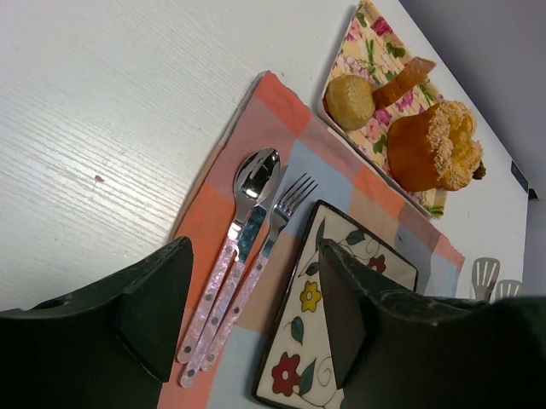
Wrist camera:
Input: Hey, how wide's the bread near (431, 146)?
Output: 119 millimeters
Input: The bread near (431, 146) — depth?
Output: 423 millimeters
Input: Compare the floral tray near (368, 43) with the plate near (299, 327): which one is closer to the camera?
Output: The plate
